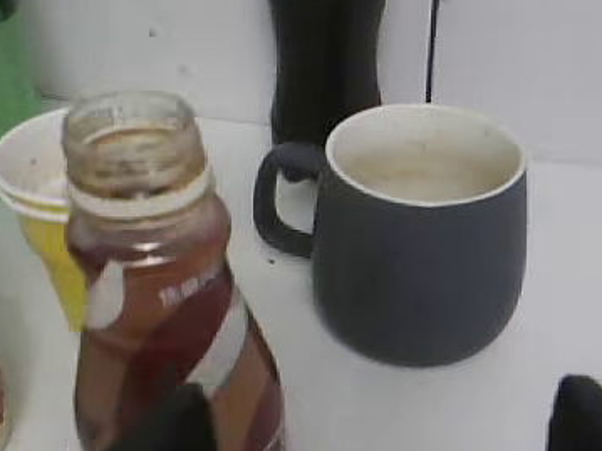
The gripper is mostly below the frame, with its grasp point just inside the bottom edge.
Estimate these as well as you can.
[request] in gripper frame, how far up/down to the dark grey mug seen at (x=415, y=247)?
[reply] down by 3.9 centimetres
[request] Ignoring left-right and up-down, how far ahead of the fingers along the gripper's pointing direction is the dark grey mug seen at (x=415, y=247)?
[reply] 17.1 centimetres
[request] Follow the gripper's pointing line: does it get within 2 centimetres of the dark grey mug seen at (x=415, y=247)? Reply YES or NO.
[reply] NO
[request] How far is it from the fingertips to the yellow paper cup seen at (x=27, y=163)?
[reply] 23.9 centimetres
